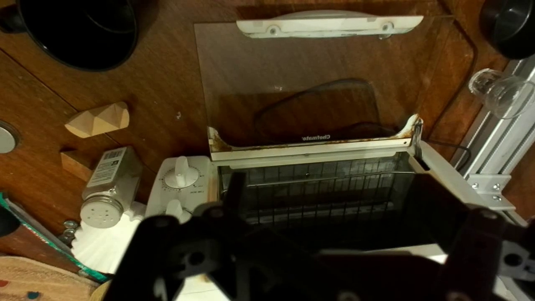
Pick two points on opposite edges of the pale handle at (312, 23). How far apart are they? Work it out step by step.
Real size ≈ 19.3 cm
Edge pixels: (236, 24), (420, 23)
Size in the image = sqrt((420 - 236)^2 + (24 - 23)^2) = 184 px
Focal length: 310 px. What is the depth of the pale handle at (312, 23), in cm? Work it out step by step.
Depth = focal length * real size / size in the image = 310 * 19.3 / 184 = 32.5 cm
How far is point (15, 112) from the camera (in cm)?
36.3
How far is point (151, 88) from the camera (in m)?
0.368
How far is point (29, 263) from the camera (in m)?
0.516
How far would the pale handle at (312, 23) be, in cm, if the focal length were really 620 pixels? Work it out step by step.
Depth = focal length * real size / size in the image = 620 * 19.3 / 184 = 65.0 cm
